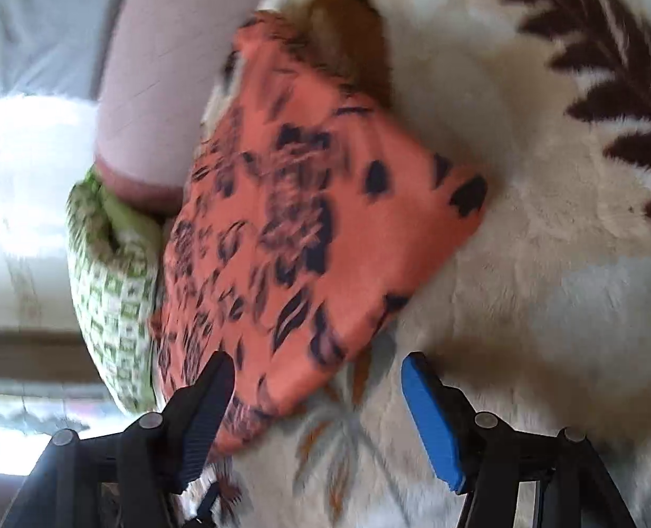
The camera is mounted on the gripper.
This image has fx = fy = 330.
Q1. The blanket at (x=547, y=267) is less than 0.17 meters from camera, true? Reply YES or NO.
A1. YES.

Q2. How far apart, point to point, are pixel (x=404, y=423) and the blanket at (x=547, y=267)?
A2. 0.090 meters.

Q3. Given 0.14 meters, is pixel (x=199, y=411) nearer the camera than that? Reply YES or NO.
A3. YES.

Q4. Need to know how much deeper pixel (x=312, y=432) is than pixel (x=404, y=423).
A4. 0.055 meters.

